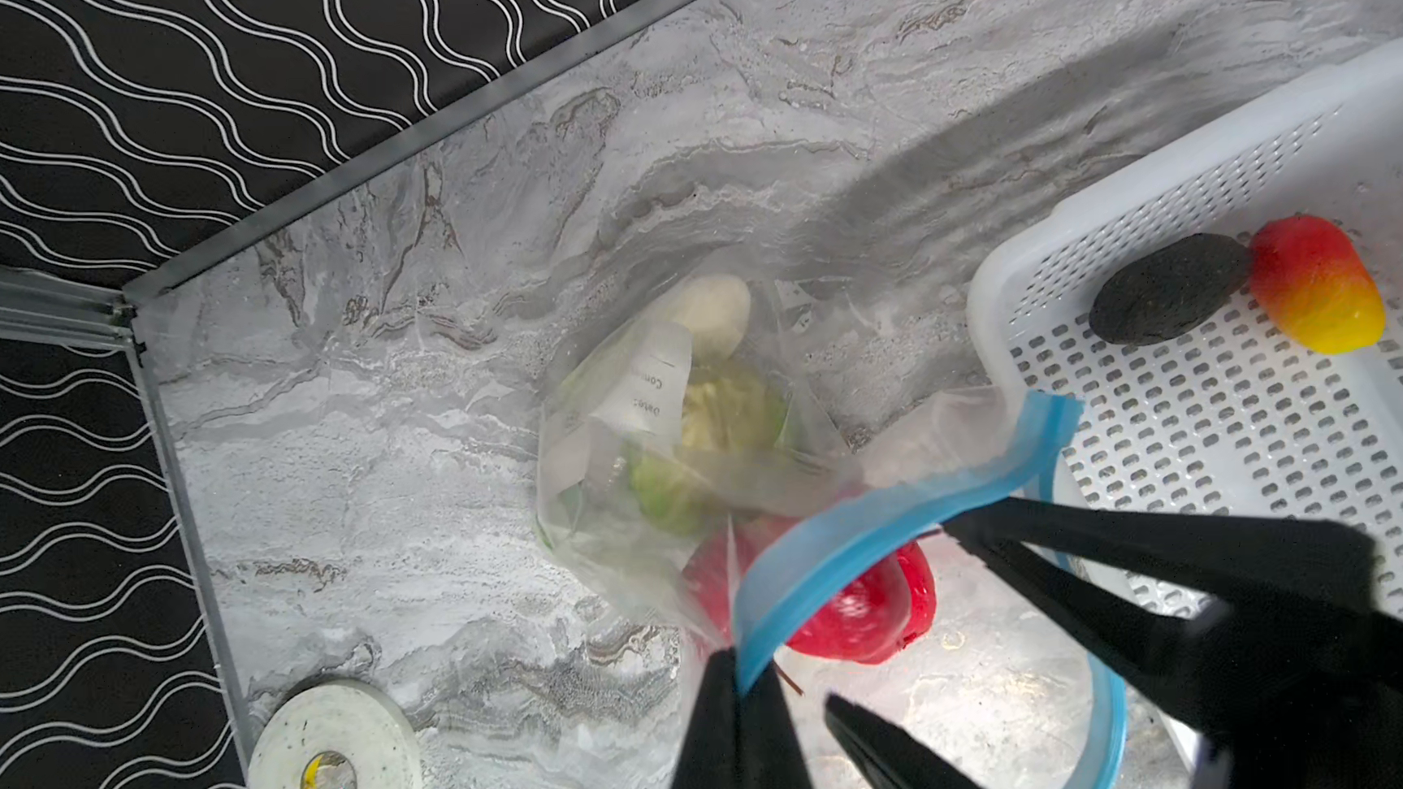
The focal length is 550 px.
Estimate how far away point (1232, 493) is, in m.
0.330
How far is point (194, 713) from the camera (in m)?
0.417
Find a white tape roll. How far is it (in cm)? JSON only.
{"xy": [377, 749], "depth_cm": 36.5}
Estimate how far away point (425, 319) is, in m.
0.404
